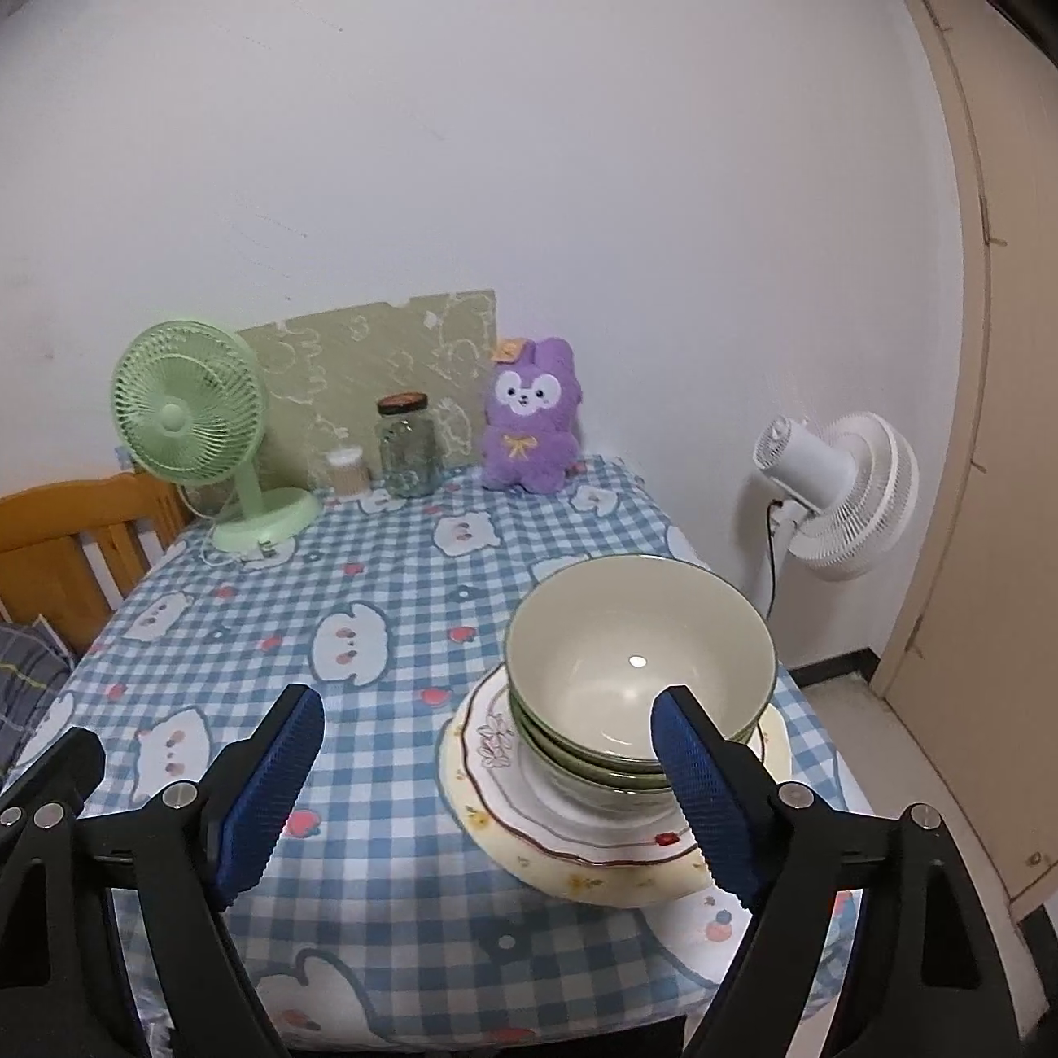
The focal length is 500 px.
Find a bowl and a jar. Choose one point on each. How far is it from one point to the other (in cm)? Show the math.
Bowl: pixel (618, 630), depth ≈ 26.2 cm
Jar: pixel (406, 431), depth ≈ 65.9 cm
Difference in the image plane ≈ 27.7 cm
Depth difference = 65.9 − 26.2 = 39.7 cm
Straight-line distance = √(difference in the image plane² + depth difference²) = √(27.7² + 39.7²) = 48.4 cm
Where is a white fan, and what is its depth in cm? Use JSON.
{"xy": [849, 479], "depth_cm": 61.4}
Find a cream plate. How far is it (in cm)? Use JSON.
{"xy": [569, 850], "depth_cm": 20.9}
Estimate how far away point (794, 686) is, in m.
0.336
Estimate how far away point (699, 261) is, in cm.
63.9
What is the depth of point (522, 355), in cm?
66.6
